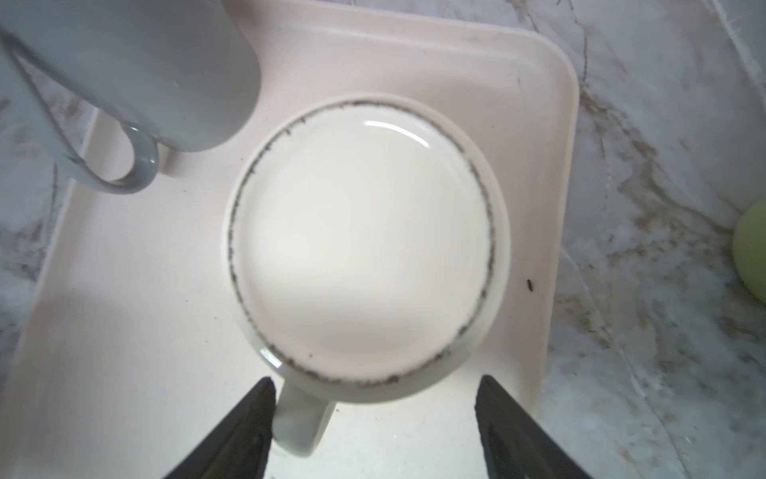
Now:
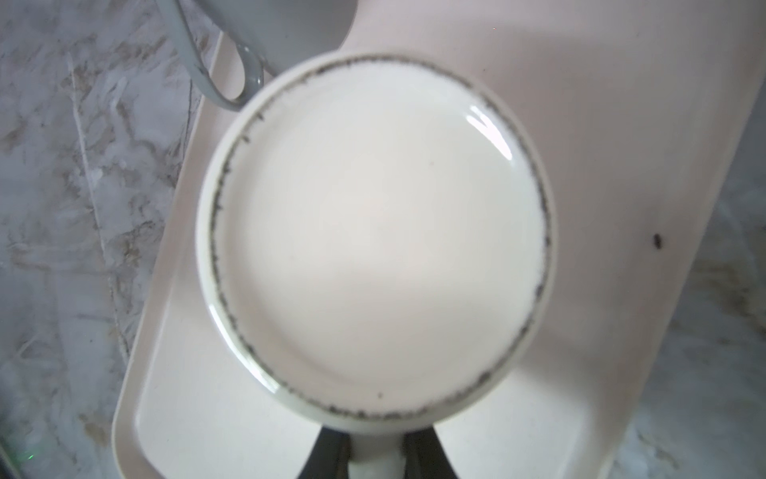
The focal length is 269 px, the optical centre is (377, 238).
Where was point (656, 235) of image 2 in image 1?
[528, 280]
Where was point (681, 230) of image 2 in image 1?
[543, 274]
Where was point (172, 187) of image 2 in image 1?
[31, 279]
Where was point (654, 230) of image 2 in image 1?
[526, 276]
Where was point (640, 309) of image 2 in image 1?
[527, 341]
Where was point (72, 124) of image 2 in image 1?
out of view
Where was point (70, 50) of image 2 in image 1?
out of view
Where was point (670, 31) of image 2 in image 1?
[513, 126]
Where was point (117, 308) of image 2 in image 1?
out of view
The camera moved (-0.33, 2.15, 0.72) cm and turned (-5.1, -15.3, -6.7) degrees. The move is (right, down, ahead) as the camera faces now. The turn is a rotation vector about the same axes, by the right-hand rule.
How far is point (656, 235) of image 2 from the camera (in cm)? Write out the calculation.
Same point in image 1: (528, 280)
Lens distortion: small
Without the rotation = (528, 280) rotated by (5.1, 15.3, 6.7) degrees = (632, 288)
Disparity in y = 288 − 235 = 53 px
Pixels from centre = 288 − 238 = 50 px
Depth = (focal length × move down − pixels from centre × move ahead) / disparity = (269 × 2.15 − 50 × 0.72) / 53 = (578.35 − 36) / 53 = 542.35 / 53 = 10.2 cm
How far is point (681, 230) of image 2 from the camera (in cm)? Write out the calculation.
Same point in image 1: (543, 274)
Lens distortion: small
Without the rotation = (543, 274) rotated by (5.1, 15.3, 6.7) degrees = (656, 284)
Disparity in y = 284 − 230 = 54 px
Pixels from centre = 284 − 238 = 46 px
Depth = (focal length × move down − pixels from centre × move ahead) / disparity = (269 × 2.15 − 46 × 0.72) / 54 = (578.35 − 33.12) / 54 = 545.23 / 54 = 10.1 cm
